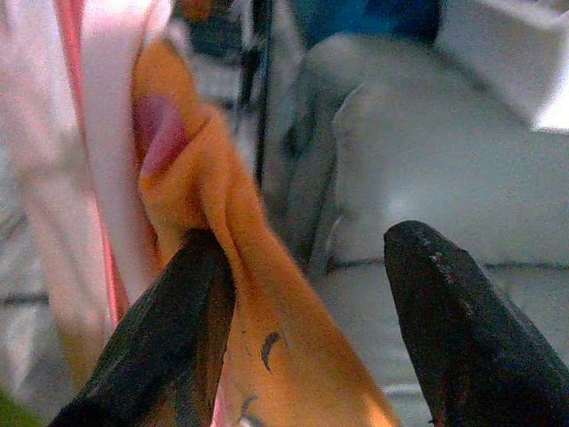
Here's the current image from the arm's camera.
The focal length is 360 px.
Which is at less depth: the point at 120,37 or the point at 126,260? Return JSON.
=> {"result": "point at 120,37"}
Looking at this photo, what's the depth of the point at 346,409 in cm? A rough figure will do. Return JSON.
=> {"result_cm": 10}
Tell me the distance between the camera and the point at 450,328. Report lengths in cm. A rough figure will do. Return JSON.
=> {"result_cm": 7}
I need to know which is nearer the camera, the point at 257,300 or the point at 457,304. Return JSON.
=> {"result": "point at 457,304"}
